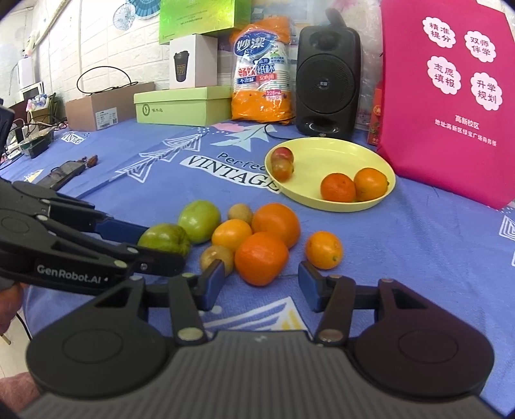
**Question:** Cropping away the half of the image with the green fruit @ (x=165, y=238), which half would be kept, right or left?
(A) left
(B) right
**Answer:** B

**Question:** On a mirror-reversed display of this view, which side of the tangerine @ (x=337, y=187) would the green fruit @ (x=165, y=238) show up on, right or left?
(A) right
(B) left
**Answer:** A

